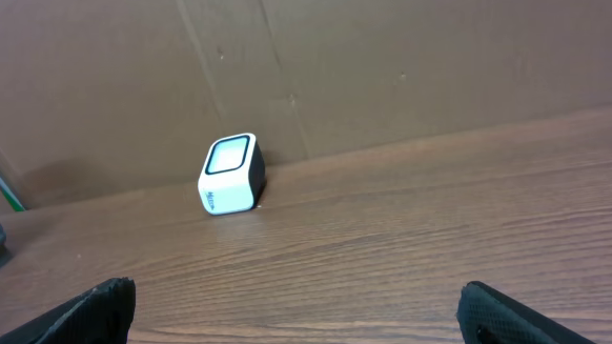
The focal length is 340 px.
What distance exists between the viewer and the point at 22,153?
80.2 centimetres

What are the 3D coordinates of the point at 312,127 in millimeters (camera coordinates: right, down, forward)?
(12, -81, 629)

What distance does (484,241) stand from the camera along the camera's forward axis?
13.76 inches

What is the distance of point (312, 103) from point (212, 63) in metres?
0.194

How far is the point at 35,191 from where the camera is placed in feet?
2.805

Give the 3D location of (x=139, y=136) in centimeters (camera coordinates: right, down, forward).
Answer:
(-35.4, -7.6, 71.3)

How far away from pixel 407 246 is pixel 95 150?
71.3cm

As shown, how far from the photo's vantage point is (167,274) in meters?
0.447

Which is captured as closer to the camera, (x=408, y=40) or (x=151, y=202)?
(x=408, y=40)

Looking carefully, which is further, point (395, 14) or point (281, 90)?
point (281, 90)

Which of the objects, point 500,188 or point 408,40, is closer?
point 500,188

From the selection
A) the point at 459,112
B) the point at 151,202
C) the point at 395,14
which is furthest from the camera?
the point at 151,202

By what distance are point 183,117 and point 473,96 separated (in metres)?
0.527

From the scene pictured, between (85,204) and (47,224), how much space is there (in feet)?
0.274

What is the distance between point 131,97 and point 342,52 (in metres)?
0.427

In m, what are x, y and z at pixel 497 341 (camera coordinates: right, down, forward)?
(0.044, 0.039, 0.079)

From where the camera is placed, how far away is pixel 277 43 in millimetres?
571

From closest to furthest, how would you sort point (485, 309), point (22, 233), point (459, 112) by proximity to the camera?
1. point (485, 309)
2. point (459, 112)
3. point (22, 233)

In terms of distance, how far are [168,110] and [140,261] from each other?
0.310m

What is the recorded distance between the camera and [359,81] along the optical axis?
0.575 m

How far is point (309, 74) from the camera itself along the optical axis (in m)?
0.585

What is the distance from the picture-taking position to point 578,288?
278 mm

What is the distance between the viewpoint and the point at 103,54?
0.642 m
